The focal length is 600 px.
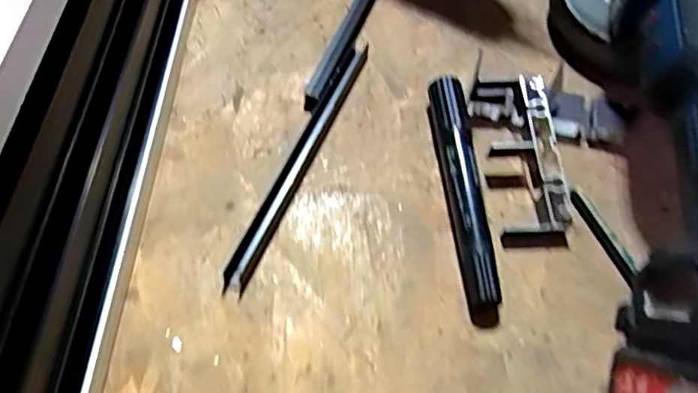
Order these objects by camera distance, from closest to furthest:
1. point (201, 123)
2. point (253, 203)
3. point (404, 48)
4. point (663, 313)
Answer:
1. point (663, 313)
2. point (253, 203)
3. point (201, 123)
4. point (404, 48)

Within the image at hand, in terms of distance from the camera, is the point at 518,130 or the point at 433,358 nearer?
the point at 433,358

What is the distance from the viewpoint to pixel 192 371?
0.859ft

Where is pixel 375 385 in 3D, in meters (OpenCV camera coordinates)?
(0.012, 0.083, 0.262)

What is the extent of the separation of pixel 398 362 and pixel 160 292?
0.116 metres

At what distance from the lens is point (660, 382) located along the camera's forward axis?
208mm

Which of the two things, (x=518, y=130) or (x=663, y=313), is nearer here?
(x=663, y=313)

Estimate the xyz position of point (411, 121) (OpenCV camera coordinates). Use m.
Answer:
(0.038, -0.045, 0.358)

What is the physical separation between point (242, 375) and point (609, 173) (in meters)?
0.230

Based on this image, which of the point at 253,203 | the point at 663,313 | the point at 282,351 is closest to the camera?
the point at 663,313

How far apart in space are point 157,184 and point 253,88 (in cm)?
8.6

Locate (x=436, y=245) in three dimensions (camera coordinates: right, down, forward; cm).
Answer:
(4.5, 2.5, 30.6)

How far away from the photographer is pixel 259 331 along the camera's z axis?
0.274 m

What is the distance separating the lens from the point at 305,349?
0.269 metres

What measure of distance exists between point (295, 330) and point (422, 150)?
5.12 inches

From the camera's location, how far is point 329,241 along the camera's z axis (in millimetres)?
303

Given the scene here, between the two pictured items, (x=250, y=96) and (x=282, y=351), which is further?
(x=250, y=96)

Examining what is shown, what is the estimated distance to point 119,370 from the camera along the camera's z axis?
0.260 meters

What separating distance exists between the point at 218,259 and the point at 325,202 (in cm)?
6.3

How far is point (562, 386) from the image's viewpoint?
26.5cm

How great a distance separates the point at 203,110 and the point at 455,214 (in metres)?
0.160

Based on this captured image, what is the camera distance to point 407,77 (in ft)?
1.240

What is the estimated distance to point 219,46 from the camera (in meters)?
0.385
